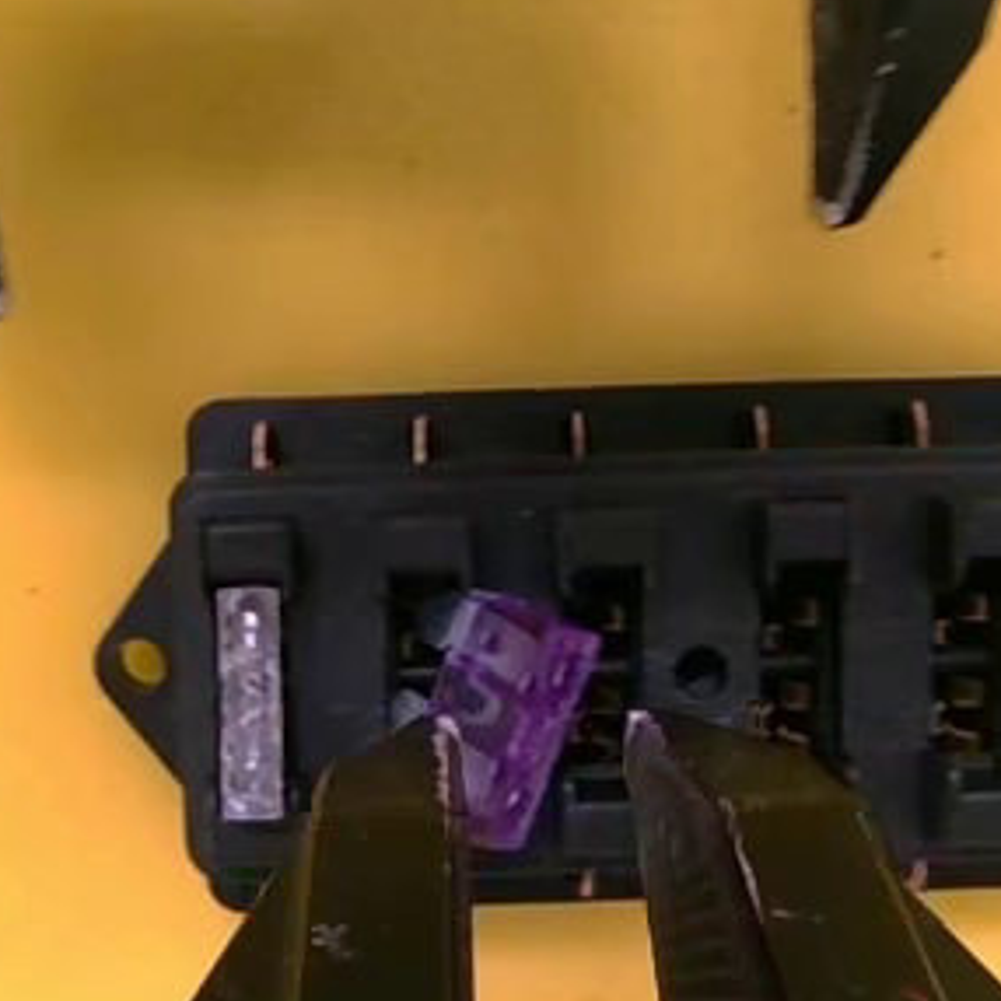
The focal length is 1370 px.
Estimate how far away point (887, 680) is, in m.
0.116
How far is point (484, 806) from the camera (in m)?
0.115
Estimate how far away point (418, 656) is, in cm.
11.7
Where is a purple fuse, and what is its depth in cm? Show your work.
Location: (512, 677)
Endpoints: (434, 696), (562, 743)
Apparent size = sqrt((562 - 434)**2 + (743 - 696)**2) = 136 px
True size ~ 1.1 cm
Depth = focal length * true size / apparent size = 1370 * 1.1 / 136 = 11.1 cm
